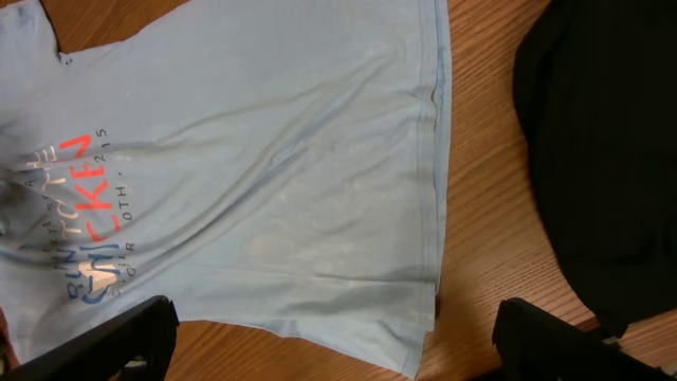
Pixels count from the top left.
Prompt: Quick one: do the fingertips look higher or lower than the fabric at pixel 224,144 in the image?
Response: lower

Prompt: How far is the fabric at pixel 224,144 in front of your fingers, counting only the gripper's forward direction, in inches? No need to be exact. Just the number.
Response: 12

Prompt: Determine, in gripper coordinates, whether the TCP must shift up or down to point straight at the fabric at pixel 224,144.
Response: down

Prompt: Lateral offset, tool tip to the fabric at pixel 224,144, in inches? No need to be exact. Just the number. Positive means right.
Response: -5

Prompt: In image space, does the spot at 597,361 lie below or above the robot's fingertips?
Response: below

